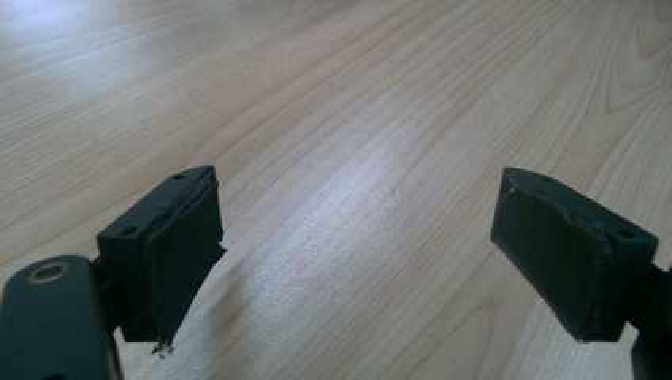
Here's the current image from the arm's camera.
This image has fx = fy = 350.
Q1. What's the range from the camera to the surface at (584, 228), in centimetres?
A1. 6.8 centimetres

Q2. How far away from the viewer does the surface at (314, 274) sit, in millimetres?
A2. 124 millimetres

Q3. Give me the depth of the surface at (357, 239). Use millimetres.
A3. 133 millimetres

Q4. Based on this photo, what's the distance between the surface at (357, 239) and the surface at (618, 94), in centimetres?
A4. 18.4 centimetres

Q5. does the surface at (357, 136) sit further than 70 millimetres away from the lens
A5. yes

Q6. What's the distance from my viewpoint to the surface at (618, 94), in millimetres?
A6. 197 millimetres

